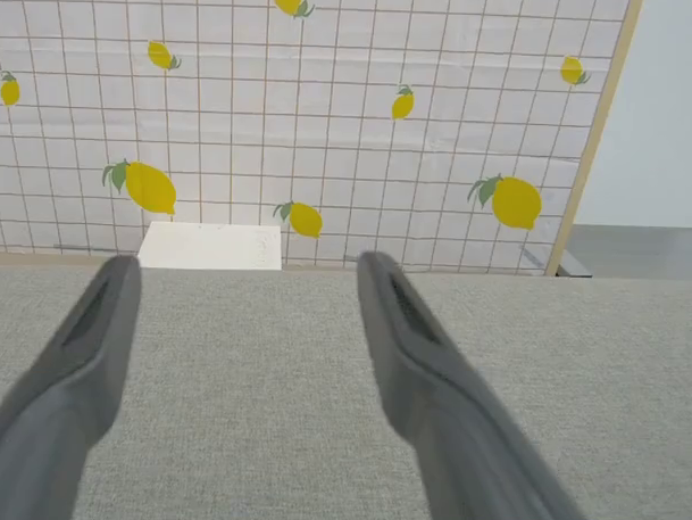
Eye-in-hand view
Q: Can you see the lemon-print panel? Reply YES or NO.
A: YES
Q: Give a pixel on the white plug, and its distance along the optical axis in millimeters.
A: This photo doesn't show any white plug.
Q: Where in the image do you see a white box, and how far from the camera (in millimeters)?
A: (211, 245), 851 mm
